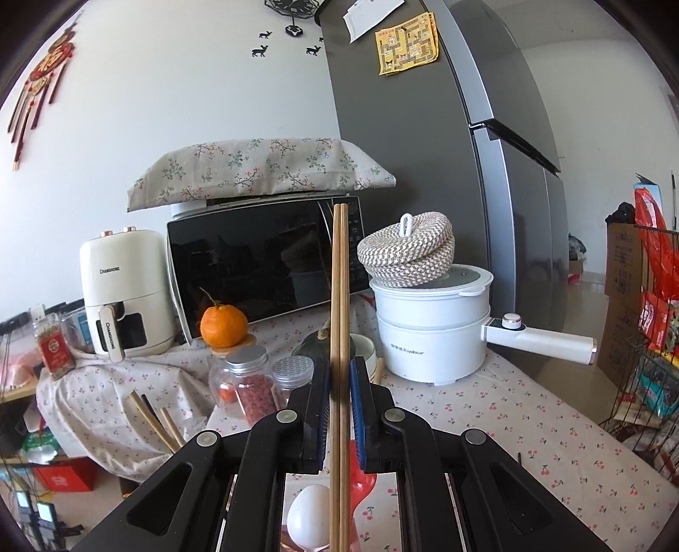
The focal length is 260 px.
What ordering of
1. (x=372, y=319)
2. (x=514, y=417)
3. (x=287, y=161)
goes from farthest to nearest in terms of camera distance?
(x=372, y=319), (x=287, y=161), (x=514, y=417)

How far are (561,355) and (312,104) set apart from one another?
1084 mm

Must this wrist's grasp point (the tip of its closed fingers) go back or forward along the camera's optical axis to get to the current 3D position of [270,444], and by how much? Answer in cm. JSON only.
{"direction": "back", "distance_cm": 6.4}

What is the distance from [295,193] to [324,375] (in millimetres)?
509

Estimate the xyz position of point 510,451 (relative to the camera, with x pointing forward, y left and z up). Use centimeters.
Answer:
(24.5, -22.1, -19.9)

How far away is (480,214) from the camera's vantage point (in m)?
0.518

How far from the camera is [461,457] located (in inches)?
2.44

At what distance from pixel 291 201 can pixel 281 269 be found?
0.147 metres

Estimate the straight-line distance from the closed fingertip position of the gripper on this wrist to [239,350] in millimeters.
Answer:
247

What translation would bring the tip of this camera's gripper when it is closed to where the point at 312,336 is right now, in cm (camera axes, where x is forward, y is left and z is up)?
(32.7, 5.1, -3.0)

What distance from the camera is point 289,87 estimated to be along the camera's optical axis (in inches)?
29.70

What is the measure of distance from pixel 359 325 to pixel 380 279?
0.982 feet

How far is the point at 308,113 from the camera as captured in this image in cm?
81.2

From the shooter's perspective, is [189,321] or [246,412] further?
[189,321]

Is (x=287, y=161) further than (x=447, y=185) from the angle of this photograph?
No

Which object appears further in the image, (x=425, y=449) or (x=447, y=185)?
(x=447, y=185)

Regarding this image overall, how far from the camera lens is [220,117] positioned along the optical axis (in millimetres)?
684

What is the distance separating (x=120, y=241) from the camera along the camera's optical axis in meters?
0.398

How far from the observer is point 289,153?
0.484 m

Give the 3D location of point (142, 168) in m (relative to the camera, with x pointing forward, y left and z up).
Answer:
(0.602, 0.661, 0.432)

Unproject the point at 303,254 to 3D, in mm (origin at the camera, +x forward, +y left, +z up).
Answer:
(569, 83, 96)

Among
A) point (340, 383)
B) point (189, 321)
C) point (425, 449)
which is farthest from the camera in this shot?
point (189, 321)

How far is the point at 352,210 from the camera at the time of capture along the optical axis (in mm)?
605

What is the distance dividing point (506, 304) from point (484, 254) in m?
0.127

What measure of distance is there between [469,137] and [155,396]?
0.894 m

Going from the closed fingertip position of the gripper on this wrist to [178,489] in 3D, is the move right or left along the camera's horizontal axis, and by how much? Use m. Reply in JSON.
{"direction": "left", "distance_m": 0.046}

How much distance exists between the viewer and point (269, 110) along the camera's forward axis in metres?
0.750
